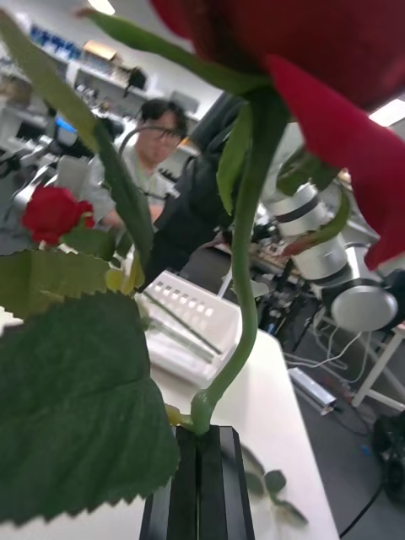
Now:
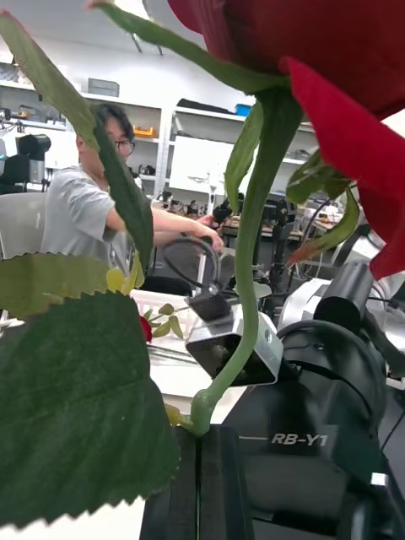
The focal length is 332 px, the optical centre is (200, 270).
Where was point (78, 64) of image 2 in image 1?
[167, 75]
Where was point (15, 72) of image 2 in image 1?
[110, 68]
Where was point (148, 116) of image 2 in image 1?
hidden
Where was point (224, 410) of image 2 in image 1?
hidden
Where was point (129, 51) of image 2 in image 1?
hidden
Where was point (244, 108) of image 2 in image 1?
hidden
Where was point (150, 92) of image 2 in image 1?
hidden
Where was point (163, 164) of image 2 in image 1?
hidden
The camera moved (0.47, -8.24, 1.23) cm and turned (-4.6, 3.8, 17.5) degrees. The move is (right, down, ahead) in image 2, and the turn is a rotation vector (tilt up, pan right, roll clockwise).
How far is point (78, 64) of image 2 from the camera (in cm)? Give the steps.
Same point in image 1: (167, 75)
Lens distortion: small
Corrected for the turn = (167, 75) rotated by (4.6, -3.8, -17.5) degrees = (77, 58)
Shift in y = 58 − 64 = -6 px, too small to triangulate
Depth by eye ≈ 493.5 cm
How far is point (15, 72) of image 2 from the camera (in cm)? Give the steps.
Same point in image 1: (110, 68)
Lens distortion: small
Corrected for the turn = (110, 68) rotated by (4.6, -3.8, -17.5) degrees = (15, 67)
Shift in y = 67 − 72 = -5 px, too small to triangulate
Depth by eye ≈ 508.9 cm
